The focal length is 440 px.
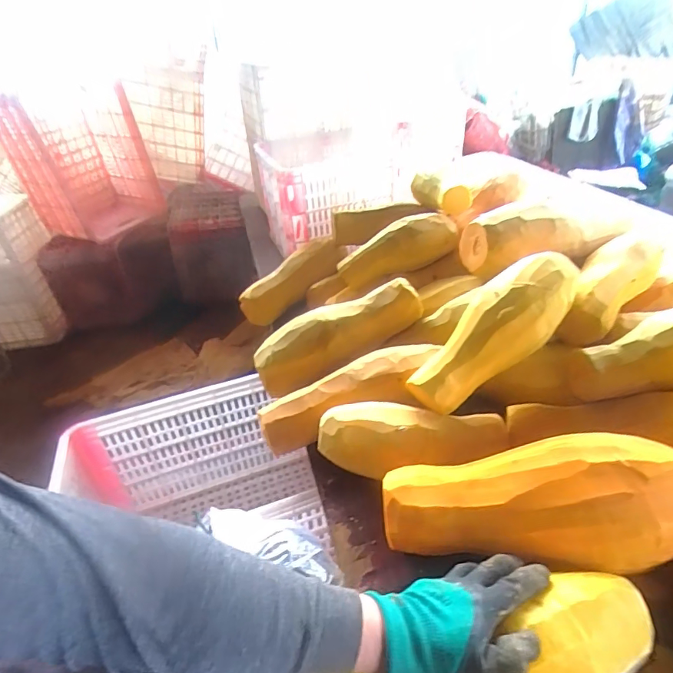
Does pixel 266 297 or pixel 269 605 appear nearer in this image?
pixel 269 605

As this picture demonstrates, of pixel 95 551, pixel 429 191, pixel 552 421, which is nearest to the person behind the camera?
pixel 95 551

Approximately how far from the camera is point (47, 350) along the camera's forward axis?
1689mm

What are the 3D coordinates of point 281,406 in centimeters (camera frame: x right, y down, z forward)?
(-8.7, 11.1, 69.8)

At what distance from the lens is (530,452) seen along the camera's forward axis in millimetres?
511

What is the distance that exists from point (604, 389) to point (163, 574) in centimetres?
55.9

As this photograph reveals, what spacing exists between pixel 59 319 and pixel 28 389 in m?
0.275

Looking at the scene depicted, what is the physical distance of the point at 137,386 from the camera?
4.793 feet

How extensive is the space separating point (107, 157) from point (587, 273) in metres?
1.871

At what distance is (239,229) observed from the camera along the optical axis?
64.43 inches

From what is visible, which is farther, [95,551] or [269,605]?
[269,605]

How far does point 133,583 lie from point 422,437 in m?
0.396

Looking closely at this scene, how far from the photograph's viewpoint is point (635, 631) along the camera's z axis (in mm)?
388

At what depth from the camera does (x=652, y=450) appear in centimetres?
47.0

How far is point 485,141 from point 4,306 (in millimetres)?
2015

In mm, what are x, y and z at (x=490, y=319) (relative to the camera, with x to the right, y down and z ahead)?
(209, -23, 600)

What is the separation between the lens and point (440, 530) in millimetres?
500

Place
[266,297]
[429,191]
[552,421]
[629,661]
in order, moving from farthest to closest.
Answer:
[266,297]
[429,191]
[552,421]
[629,661]

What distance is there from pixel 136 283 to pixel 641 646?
1671mm

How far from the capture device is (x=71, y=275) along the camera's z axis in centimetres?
163.6

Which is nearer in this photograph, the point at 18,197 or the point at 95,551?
the point at 95,551

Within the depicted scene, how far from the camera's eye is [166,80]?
5.075 ft

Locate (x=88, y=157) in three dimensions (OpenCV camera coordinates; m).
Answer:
(-1.037, -0.751, 1.853)
